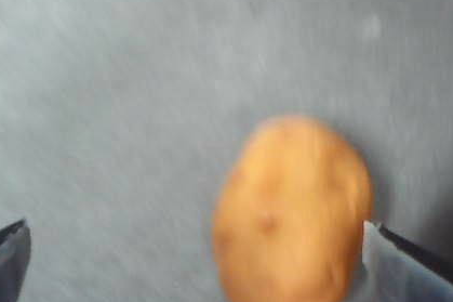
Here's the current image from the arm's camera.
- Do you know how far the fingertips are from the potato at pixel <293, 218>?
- 2in
